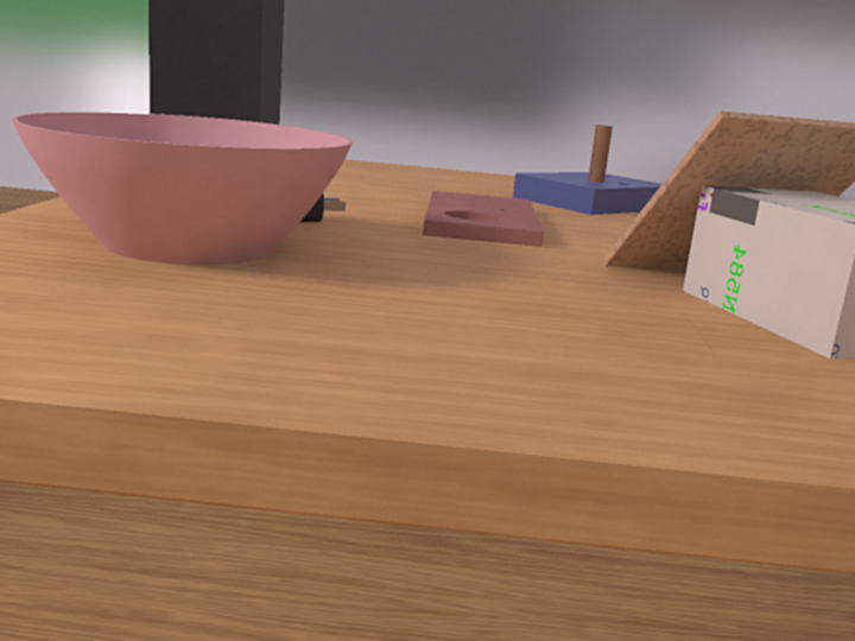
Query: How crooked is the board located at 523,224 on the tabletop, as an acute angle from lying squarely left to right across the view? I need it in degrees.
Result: 87
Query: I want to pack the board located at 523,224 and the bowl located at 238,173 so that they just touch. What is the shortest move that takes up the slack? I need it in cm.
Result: 8.2
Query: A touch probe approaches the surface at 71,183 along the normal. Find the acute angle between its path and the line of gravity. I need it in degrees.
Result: 58
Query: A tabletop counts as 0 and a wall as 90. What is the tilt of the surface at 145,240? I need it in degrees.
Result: 53
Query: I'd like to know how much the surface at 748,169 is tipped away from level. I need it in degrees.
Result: 47
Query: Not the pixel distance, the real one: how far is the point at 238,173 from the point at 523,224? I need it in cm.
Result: 22.5
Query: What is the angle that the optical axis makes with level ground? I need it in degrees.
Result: 17
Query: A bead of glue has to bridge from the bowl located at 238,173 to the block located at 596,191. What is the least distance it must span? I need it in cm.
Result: 27.1
